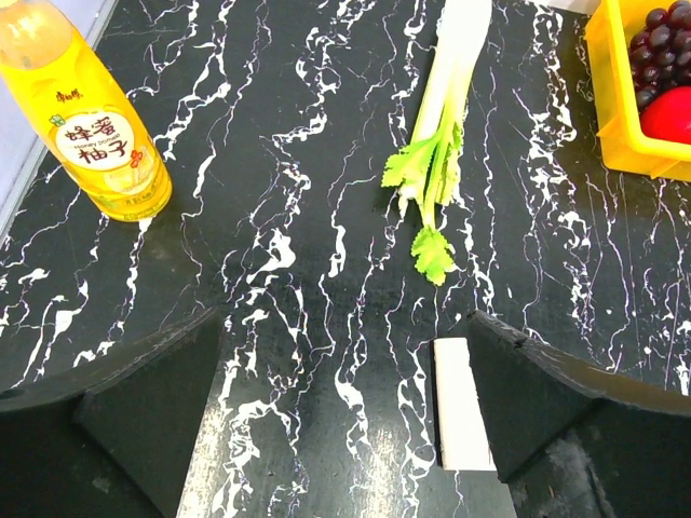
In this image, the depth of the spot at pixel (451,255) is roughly 40.9 cm.
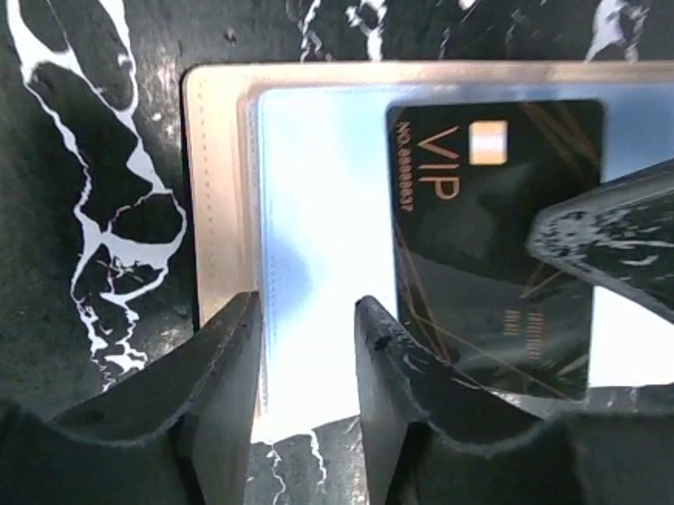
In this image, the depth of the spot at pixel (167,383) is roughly 8.7 cm.
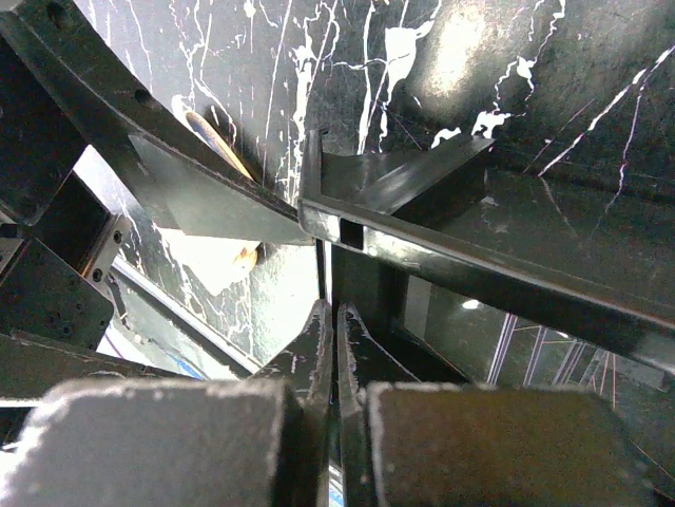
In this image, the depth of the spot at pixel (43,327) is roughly 13.8 cm.
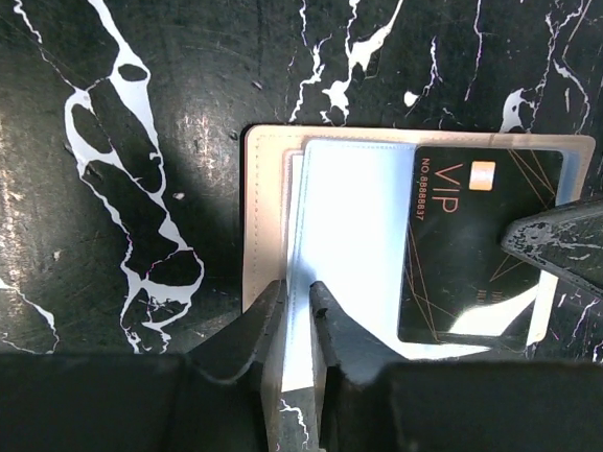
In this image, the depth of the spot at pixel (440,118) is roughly 16.3 cm.
